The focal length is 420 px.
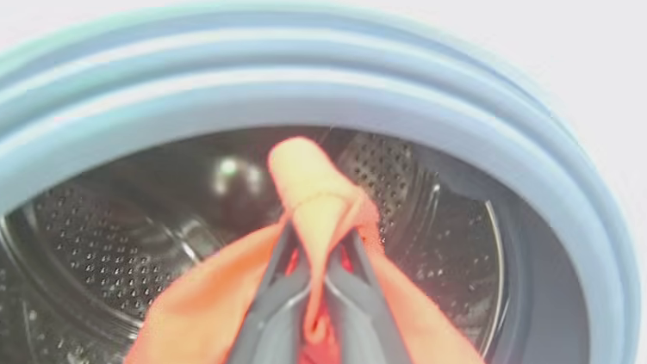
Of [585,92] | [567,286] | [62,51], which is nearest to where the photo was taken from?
[62,51]

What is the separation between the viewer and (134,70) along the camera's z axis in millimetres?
114

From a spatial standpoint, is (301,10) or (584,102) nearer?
(301,10)

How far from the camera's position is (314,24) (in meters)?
0.119

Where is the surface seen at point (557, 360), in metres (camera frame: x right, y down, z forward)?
(0.125, 0.095, 0.220)

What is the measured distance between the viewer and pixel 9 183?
11.7 cm

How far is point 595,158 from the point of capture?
15.6cm

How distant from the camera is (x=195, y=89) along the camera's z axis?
118 mm

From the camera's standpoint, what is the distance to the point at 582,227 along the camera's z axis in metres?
0.163

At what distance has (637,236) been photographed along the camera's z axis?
0.173 m

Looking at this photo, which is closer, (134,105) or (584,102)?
(134,105)

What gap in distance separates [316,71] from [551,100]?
3.21 inches

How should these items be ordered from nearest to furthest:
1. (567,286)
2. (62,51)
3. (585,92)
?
(62,51), (585,92), (567,286)

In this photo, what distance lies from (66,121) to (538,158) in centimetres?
14.8

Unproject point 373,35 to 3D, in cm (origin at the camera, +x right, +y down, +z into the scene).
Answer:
(1.4, -4.2, 12.3)

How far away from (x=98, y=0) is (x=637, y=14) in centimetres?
16.3

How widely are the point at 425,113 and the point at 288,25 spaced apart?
49mm

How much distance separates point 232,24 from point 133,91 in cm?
3.2

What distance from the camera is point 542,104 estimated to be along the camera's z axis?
142mm

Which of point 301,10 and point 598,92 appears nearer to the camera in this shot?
point 301,10

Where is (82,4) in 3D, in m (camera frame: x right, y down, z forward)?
(-0.061, -0.045, 0.108)

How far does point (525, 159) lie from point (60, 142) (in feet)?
0.474

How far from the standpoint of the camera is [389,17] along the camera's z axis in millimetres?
122
